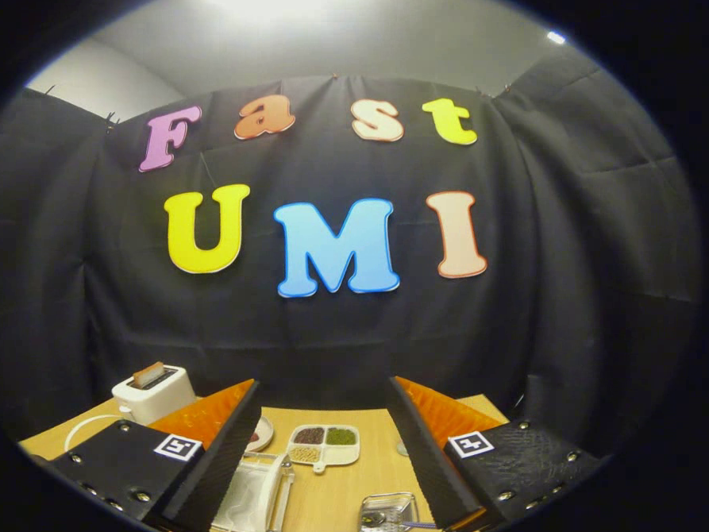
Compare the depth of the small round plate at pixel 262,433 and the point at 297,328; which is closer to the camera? the small round plate at pixel 262,433
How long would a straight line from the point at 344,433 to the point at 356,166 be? around 85.2 centimetres
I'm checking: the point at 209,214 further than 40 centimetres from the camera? yes
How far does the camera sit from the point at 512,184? around 76.0 centimetres
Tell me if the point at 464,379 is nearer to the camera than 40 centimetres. no
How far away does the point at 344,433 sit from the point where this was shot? around 48.3 centimetres
